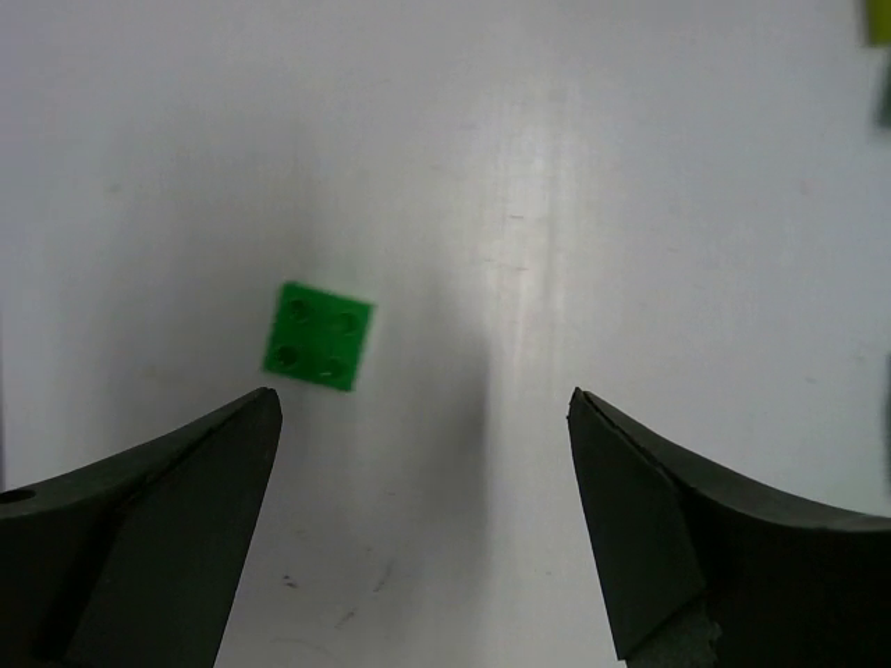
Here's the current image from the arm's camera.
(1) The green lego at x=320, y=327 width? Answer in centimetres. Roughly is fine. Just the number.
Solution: 3
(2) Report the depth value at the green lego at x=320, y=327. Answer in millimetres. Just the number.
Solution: 182
